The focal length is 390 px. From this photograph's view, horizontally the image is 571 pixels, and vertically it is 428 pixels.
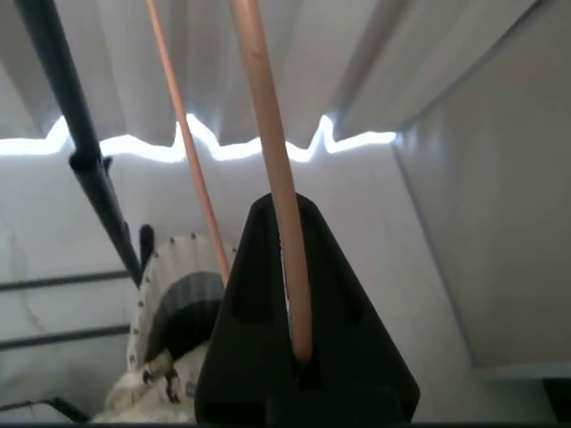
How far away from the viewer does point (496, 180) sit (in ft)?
3.522

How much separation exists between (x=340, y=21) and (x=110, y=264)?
82.2 centimetres

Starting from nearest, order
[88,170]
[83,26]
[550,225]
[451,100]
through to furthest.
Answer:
[88,170] < [83,26] < [550,225] < [451,100]

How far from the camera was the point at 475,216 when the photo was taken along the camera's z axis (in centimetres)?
113.8

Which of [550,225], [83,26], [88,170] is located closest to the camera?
[88,170]

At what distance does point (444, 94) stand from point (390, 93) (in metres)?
0.180

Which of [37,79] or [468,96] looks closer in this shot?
[37,79]

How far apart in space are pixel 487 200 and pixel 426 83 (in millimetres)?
370

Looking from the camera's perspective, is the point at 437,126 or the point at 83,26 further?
the point at 437,126

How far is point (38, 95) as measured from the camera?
0.885 meters

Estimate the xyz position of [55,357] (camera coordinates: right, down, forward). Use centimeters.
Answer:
(-56.7, 35.4, 88.9)

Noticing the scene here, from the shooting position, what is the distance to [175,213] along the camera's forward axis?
109.0 cm

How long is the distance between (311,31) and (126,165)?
2.086 ft

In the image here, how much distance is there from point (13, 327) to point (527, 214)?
1.309 meters

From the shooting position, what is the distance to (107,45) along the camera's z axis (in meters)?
0.768

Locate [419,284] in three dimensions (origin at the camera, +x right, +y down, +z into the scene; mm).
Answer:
(410, 218, 1227)

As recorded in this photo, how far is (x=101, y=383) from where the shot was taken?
2.962 feet

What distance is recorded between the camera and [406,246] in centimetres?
126.0

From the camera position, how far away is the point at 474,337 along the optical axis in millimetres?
1169

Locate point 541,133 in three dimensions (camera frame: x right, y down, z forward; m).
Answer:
(0.607, -0.191, 0.965)

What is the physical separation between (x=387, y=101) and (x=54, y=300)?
108.6cm

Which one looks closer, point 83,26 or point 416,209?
point 83,26

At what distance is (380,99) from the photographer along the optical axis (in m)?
1.164
